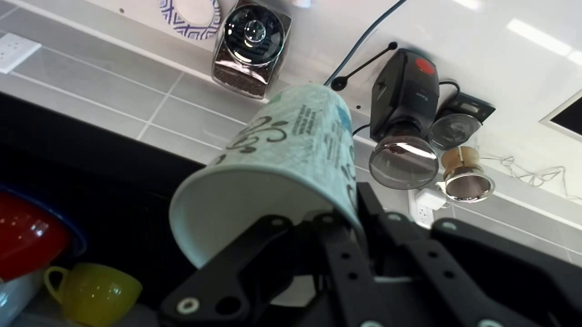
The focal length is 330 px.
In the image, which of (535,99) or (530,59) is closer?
(530,59)

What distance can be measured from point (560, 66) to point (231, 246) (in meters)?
0.996

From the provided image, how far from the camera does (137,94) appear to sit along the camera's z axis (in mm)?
779

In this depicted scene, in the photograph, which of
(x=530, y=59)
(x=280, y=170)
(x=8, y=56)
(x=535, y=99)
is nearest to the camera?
(x=280, y=170)

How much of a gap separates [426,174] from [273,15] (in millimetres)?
470

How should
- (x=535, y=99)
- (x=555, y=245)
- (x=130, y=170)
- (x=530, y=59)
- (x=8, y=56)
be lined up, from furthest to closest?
(x=555, y=245)
(x=535, y=99)
(x=530, y=59)
(x=8, y=56)
(x=130, y=170)

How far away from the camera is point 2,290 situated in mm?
407

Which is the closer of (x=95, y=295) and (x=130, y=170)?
(x=130, y=170)

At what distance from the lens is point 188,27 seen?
874mm

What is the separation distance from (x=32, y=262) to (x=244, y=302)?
314 mm

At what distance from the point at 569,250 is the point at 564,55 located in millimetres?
624

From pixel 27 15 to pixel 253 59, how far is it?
0.561 metres

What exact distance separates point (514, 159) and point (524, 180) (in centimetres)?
12.1

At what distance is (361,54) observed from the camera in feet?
2.853

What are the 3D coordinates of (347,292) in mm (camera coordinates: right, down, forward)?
(13, 31, 81)

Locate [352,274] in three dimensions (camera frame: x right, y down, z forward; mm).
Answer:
(16, 29, 89)

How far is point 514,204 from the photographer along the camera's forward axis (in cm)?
106.3

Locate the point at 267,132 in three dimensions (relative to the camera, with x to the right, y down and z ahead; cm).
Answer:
(-1.2, -1.6, 15.5)

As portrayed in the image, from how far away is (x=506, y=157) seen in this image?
104.4 cm

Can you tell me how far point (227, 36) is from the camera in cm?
70.8

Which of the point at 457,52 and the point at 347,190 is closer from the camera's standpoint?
the point at 347,190

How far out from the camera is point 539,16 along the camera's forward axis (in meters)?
0.729

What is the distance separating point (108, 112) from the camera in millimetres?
726
